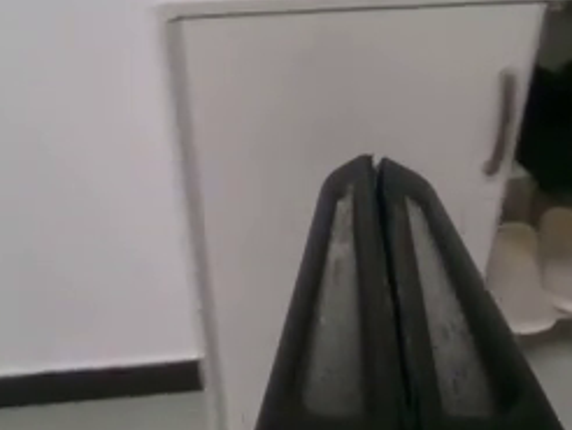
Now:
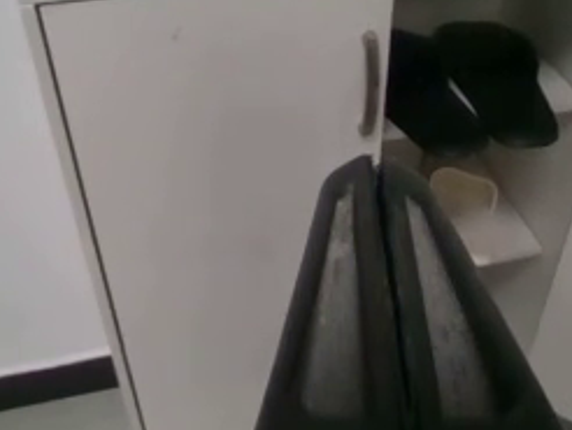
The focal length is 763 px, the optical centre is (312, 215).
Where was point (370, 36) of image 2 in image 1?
[509, 72]
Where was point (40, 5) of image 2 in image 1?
[178, 19]
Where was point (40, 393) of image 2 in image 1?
[125, 389]
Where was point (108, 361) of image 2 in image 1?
[196, 364]
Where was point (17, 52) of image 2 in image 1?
[141, 56]
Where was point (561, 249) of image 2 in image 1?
out of view
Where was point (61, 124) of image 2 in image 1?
[185, 138]
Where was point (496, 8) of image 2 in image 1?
out of view
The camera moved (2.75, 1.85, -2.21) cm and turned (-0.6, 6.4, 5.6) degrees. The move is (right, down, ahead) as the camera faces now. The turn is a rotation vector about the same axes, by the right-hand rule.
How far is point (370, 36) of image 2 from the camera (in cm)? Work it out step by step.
Same point in image 1: (509, 72)
Lens distortion: small
With the camera's turn undone = (509, 72) rotated by (0.6, -6.4, -5.6) degrees = (406, 53)
Disparity in x = 406 - 370 = 36 px
Pixels from centre = 406 - 312 = 94 px
Depth = (focal length * move right - pixels from centre * move ahead) / disparity = (763 * 2.75 - 94 * (-2.21)) / 36 = (2098.25 - (-207.74)) / 36 = 2305.99 / 36 = 64.1 cm
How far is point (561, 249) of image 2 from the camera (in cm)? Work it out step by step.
Same point in image 1: out of view, so can't triangulate
Estimated depth ≈ 97.8 cm
